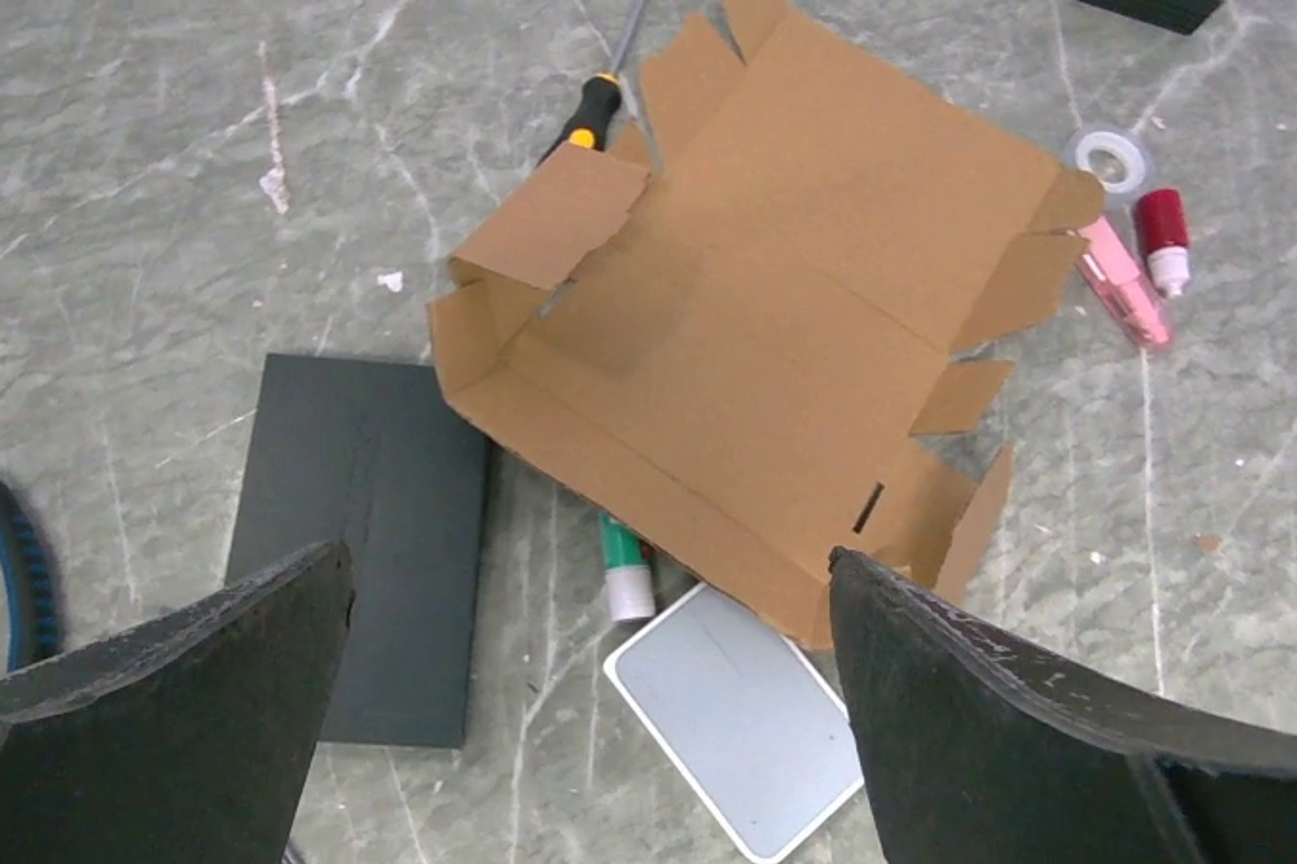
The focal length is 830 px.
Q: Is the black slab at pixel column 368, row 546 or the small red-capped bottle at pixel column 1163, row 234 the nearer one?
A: black slab
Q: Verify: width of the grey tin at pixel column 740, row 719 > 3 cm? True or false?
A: true
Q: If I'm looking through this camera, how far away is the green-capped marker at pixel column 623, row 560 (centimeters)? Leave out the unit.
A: 35.2
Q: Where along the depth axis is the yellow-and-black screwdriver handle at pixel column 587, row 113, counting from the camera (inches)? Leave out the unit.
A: 16.2
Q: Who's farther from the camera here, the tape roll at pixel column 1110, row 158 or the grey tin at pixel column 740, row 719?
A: tape roll
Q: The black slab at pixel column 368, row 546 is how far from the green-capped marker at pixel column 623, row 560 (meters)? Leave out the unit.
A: 0.105
